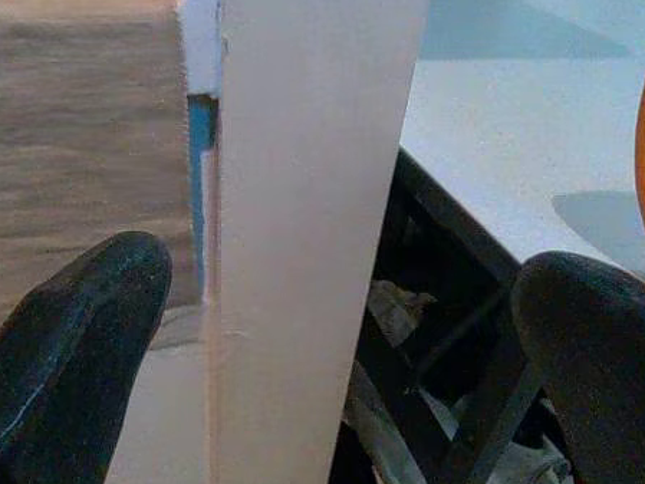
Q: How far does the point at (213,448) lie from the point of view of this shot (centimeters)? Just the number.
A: 42.5
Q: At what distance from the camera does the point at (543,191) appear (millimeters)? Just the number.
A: 312
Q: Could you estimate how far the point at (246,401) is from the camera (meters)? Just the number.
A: 0.401
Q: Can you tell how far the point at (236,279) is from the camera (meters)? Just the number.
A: 0.325
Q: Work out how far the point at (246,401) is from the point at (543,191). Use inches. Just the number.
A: 9.1
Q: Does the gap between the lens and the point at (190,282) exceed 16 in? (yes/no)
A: No.
